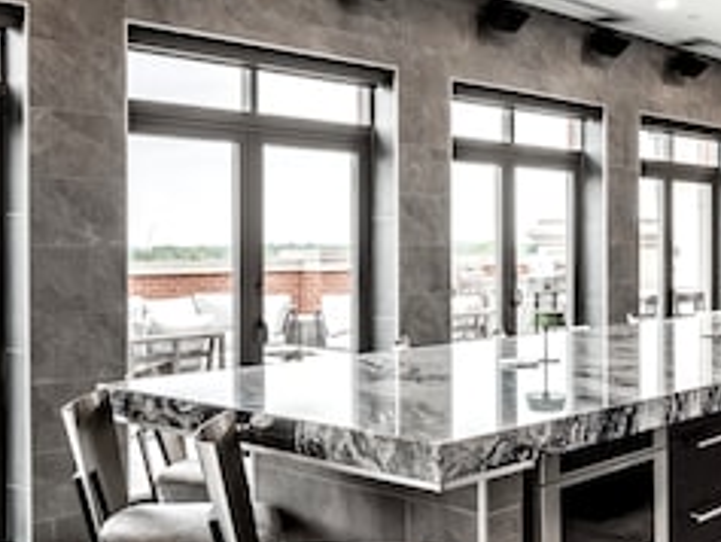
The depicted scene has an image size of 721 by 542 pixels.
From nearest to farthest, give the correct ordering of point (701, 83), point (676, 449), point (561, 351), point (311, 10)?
1. point (676, 449)
2. point (561, 351)
3. point (311, 10)
4. point (701, 83)

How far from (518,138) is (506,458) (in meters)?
5.55

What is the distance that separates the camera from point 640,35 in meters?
8.36

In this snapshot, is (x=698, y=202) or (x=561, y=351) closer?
(x=561, y=351)

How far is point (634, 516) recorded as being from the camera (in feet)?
9.21

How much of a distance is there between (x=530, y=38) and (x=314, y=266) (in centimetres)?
251

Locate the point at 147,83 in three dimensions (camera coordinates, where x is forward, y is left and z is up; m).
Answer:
(5.10, 1.05, 0.92)

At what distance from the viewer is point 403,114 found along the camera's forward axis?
6.35 meters

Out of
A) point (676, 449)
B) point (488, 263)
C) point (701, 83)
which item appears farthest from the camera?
point (701, 83)

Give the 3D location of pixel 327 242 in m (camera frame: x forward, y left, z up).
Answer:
(6.15, 0.20, 0.17)

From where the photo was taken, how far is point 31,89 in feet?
14.5

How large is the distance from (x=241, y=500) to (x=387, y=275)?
4.42 m

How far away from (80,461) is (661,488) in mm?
1536

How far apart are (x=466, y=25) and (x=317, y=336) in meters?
2.28

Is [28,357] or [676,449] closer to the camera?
[676,449]

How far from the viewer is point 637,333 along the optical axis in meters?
4.69

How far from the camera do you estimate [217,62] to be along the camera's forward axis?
5.43 m

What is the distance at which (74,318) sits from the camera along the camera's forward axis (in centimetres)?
463

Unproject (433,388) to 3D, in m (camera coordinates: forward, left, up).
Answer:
(2.91, -0.19, -0.31)

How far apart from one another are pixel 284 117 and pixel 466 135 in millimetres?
1722

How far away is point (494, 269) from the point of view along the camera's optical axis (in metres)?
7.39

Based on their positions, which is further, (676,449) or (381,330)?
(381,330)

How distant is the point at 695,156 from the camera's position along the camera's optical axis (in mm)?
9657
